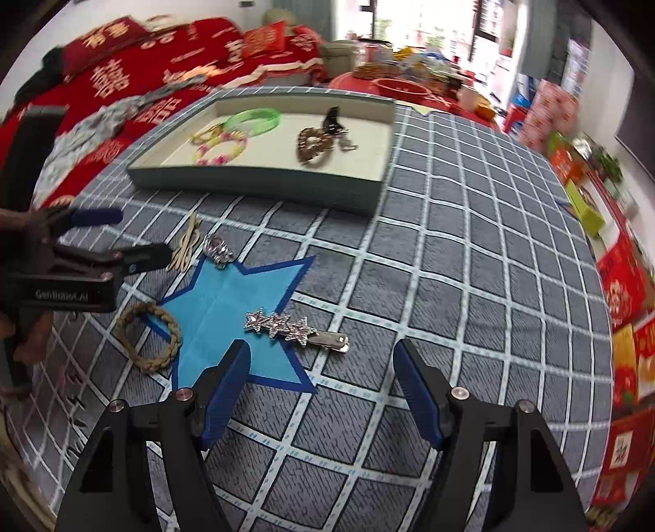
As far as I can tell, the spot at x=197, y=90 is 847 millimeters from the camera.
As far as I can tell, the tray at x=254, y=180 is 189 millimeters from the camera.
As far as I can tell, the worktop at x=470, y=287 is 156 millimeters from the camera.
As far as I can tell, the spot at x=406, y=305 is 151 millimeters from the camera.
As far as I can tell, the silver star hair clip at x=295, y=328 is 142 millimeters from the camera.
As far as I can tell, the spot at x=144, y=331 is 143 millimeters from the camera.
The spot at x=155, y=445 sits 103 millimeters from the camera.
Looking through the camera, the spot at x=333, y=234 is about 181 millimeters away.
